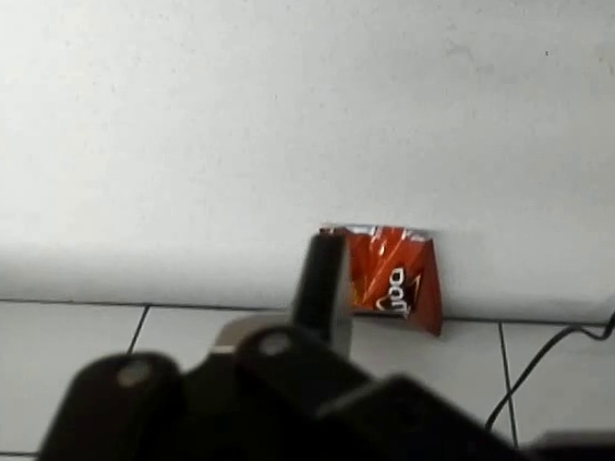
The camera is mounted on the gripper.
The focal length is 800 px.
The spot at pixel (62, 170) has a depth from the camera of 85.0 cm.
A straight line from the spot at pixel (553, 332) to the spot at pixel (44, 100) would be 59.6 cm long.
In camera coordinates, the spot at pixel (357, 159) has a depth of 80.4 cm.
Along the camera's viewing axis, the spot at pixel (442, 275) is 88.3 cm out.
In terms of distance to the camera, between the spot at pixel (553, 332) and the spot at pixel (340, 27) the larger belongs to the spot at pixel (553, 332).
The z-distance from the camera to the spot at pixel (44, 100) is 80.3 cm.
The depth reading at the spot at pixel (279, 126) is 79.1 cm.
